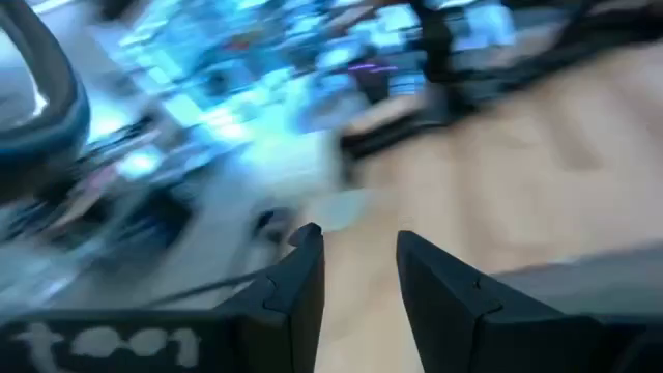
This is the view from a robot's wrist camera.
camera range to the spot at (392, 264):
44.9 cm.
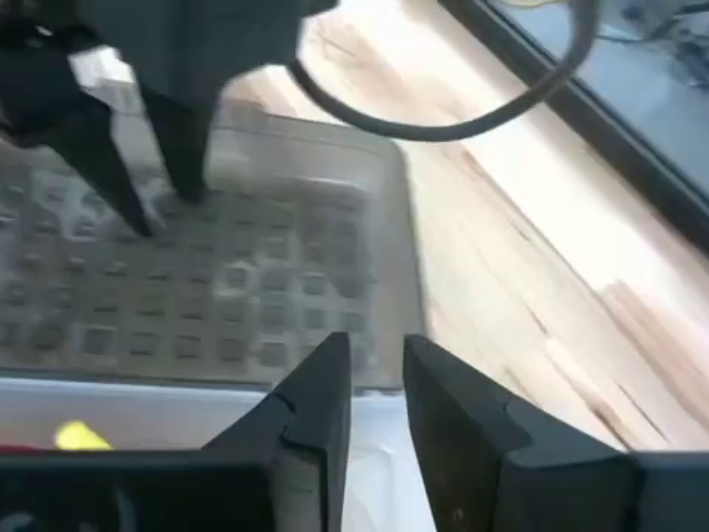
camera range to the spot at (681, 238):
30.6 cm.
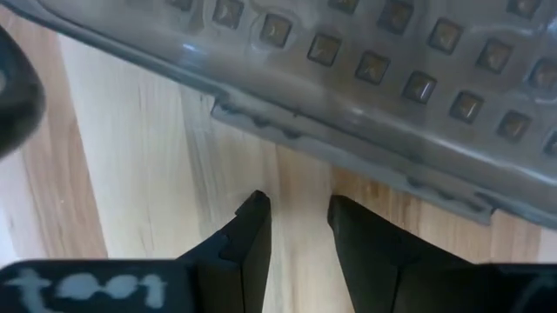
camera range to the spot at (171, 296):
3.5 cm.
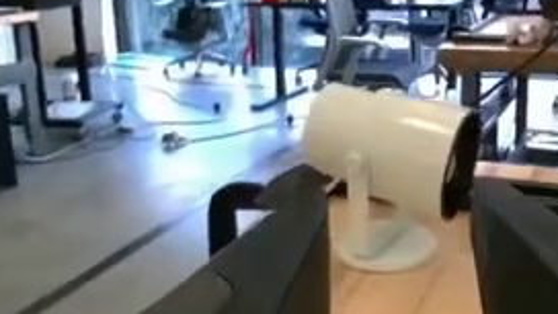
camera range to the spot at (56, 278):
243.6 cm.
